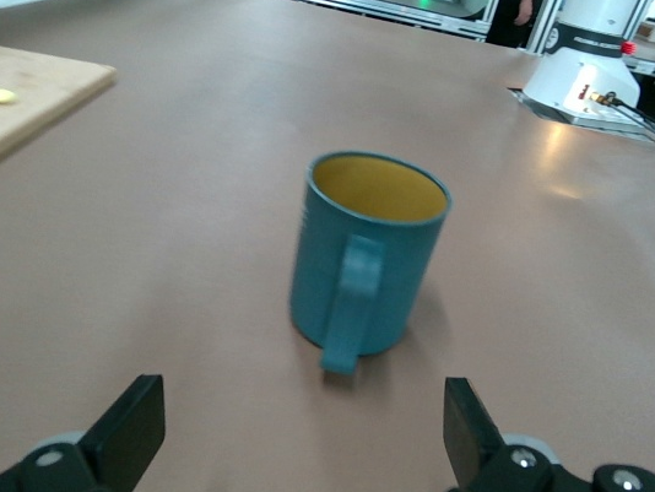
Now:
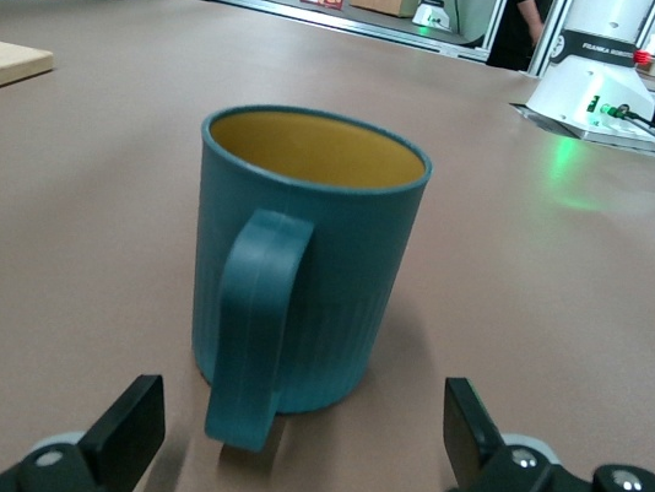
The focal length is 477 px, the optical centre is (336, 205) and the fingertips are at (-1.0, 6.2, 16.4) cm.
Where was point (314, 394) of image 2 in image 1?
[377, 342]
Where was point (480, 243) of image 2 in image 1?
[481, 229]
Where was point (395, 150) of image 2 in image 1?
[427, 185]
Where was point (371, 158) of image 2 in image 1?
[411, 193]
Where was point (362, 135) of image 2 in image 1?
[405, 173]
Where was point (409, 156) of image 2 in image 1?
[436, 190]
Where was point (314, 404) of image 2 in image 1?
[375, 349]
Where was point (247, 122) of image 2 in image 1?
[333, 166]
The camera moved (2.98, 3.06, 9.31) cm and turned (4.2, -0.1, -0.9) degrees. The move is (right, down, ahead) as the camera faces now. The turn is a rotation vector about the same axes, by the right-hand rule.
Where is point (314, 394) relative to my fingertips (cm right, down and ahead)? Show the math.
Same point in image 1: (377, 342)
Lens distortion: small
Corrected for the turn = (377, 342) rotated by (-4.2, 0.1, 0.9) degrees = (376, 381)
Shift in x = 376 - 314 = 62 px
Pixels from centre = 376 - 336 = 40 px
Depth = (focal length * move right - pixels from centre * move ahead) / shift = (477 * 2.98 - 40 * 9.31) / 62 = (1421.46 - 372.4) / 62 = 1049.06 / 62 = 16.9 cm
Right of the camera = (x - centre x) * depth / focal length = (314 - 336) * 16.9 / 477 = -0.8 cm
Down from the camera = (y - centre y) * depth / focal length = (394 - 205) * 16.9 / 477 = 6.7 cm
From the fingertips = (right, down, depth) - fingertips = (-0.8, 6.7, 16.9) - (-1.0, 6.2, 16.4) = (0.2, 0.5, 0.5) cm
Is that point where the fingertips would close? yes
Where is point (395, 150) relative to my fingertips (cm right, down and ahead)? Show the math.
Same point in image 1: (427, 185)
Lens distortion: small
Corrected for the turn = (427, 185) rotated by (-4.2, 0.1, 0.9) degrees = (428, 221)
Shift in y = 221 - 150 = 71 px
Pixels from centre = 221 - 205 = 16 px
Depth = (focal length * move down - pixels from centre * move ahead) / shift = (477 * 3.06 - 16 * 9.31) / 71 = (1459.62 - 148.96) / 71 = 1310.66 / 71 = 18.5 cm
Right of the camera = (x - centre x) * depth / focal length = (395 - 336) * 18.5 / 477 = 2.3 cm
Down from the camera = (y - centre y) * depth / focal length = (150 - 205) * 18.5 / 477 = -2.1 cm
From the fingertips = (right, down, depth) - fingertips = (2.3, -2.1, 18.5) - (-1.0, 6.2, 16.4) = (3.3, -8.3, 2.1) cm
Is that point where the fingertips would close? no
